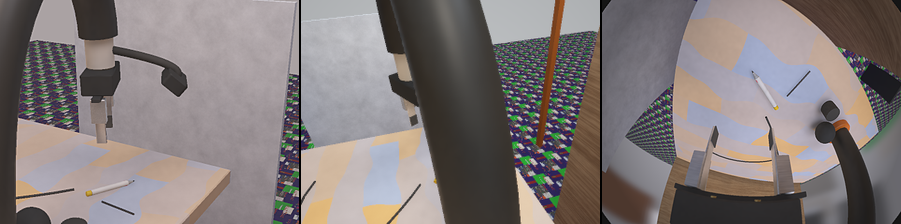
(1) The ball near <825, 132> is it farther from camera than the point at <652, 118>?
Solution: no
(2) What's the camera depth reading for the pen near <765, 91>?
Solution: 7.6 inches
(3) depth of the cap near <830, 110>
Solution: 7.6 inches
